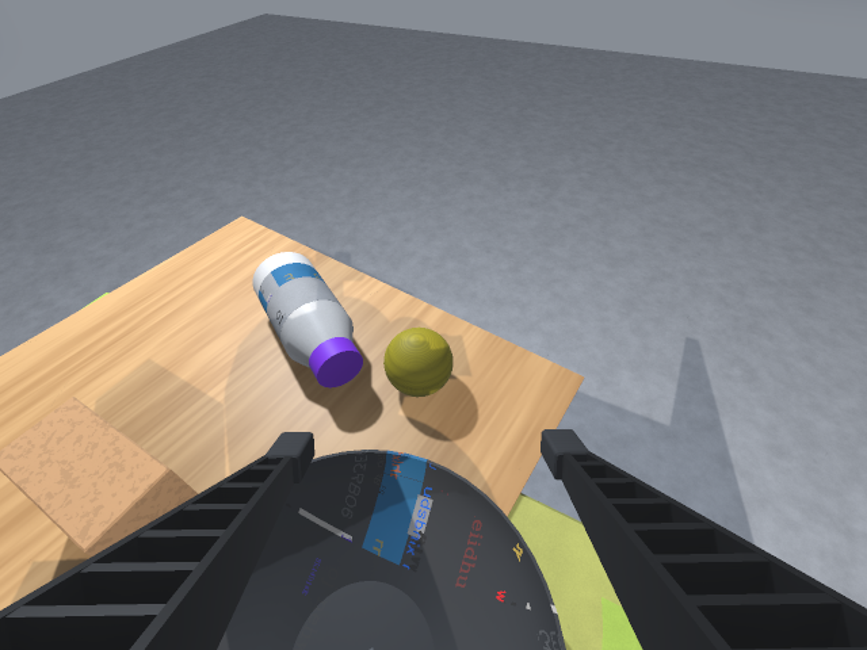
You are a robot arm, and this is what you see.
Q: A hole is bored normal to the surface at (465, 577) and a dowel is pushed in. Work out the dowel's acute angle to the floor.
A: About 56 degrees.
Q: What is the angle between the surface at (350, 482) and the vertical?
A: About 45 degrees.
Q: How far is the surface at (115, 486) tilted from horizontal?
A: About 0 degrees.
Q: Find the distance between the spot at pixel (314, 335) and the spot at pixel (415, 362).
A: About 6.5 cm.
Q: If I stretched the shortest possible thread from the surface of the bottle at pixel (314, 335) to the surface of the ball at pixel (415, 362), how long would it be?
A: About 1.3 cm.
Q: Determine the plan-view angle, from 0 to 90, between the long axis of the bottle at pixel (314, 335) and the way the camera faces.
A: About 31 degrees.
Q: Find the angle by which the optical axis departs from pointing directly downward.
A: About 43 degrees.
